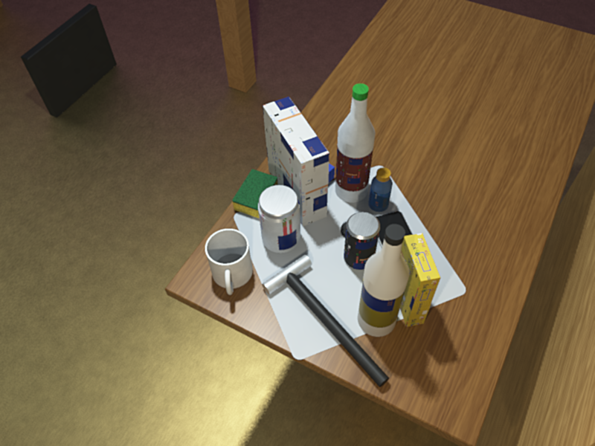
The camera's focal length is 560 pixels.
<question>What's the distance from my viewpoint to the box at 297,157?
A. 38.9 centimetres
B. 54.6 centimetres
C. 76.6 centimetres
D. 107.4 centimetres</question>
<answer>D</answer>
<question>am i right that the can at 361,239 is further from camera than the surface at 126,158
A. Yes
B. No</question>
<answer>B</answer>
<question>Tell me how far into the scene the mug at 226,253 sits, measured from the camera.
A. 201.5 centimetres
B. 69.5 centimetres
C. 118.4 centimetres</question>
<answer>C</answer>
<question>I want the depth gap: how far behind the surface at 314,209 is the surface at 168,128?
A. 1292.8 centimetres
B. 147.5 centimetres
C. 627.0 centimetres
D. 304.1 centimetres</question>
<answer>B</answer>
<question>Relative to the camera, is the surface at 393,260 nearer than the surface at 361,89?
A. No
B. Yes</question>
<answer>B</answer>
